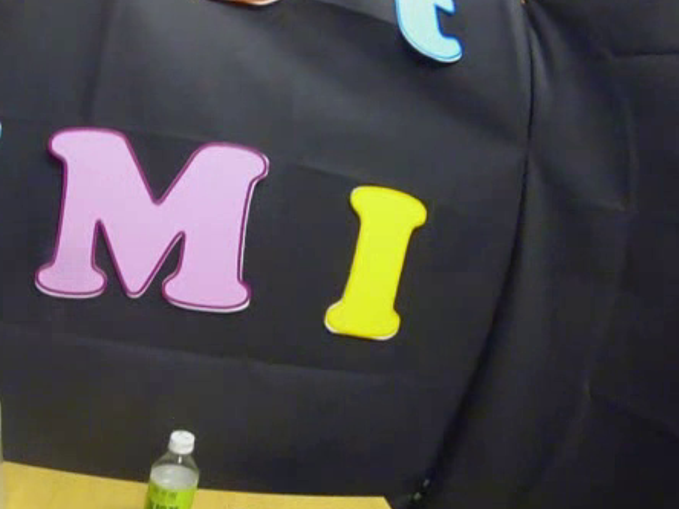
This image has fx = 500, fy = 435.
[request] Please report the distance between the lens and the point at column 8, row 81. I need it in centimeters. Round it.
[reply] around 64 centimeters
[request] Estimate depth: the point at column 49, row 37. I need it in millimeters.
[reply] around 666 millimeters
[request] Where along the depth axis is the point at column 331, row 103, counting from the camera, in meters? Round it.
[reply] around 0.87 meters
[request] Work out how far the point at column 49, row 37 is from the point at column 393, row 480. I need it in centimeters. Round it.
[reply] around 117 centimeters
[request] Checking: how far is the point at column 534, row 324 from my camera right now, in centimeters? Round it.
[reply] around 100 centimeters
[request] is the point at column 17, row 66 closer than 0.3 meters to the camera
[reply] nope
